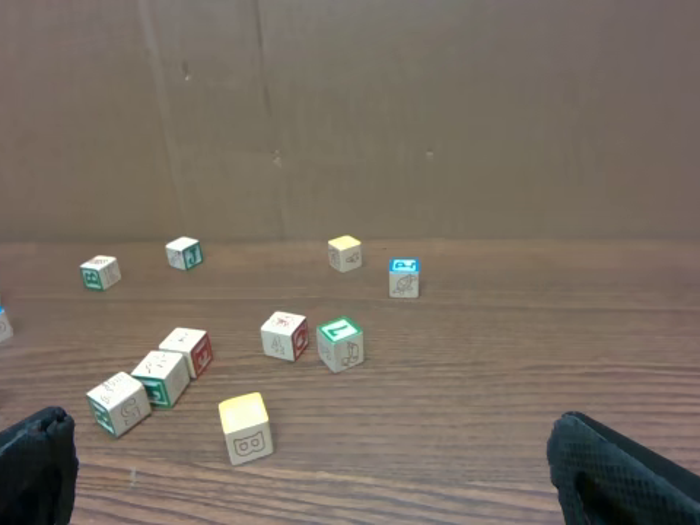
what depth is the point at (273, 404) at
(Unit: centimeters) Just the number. 36.1
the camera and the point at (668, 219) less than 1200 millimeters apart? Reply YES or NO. YES.
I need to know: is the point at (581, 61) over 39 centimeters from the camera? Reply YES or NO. YES.
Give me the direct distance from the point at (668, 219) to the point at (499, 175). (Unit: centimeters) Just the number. 20.8
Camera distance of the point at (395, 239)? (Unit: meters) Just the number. 0.630
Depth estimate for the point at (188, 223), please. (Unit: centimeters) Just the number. 65.6
